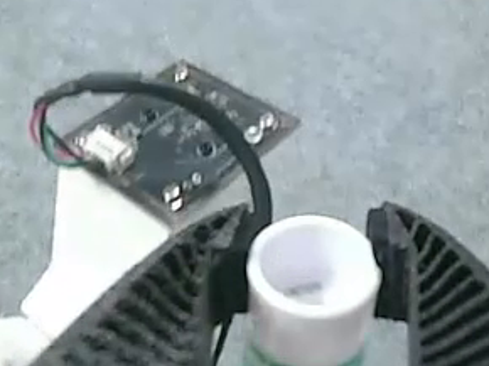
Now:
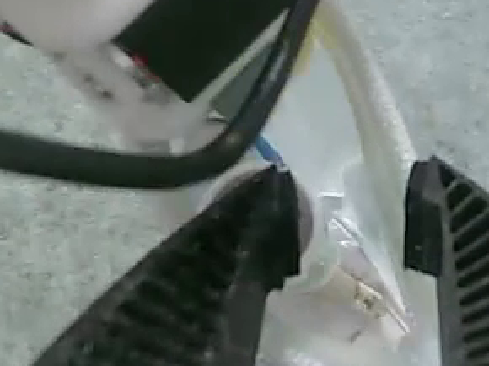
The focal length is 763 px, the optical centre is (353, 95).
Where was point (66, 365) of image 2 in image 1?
on the gripper
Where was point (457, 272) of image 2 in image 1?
on the gripper
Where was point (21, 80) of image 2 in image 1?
out of view
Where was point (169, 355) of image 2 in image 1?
on the gripper
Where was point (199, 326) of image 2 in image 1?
on the gripper
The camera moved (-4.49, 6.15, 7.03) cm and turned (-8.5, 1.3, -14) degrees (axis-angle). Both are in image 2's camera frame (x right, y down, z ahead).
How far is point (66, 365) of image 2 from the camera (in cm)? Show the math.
Match in image 1: it moves with the camera, so can't triangulate
Estimated depth ≈ 9.2 cm
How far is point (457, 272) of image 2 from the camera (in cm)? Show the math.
Match in image 1: it moves with the camera, so can't triangulate
Estimated depth ≈ 10.7 cm
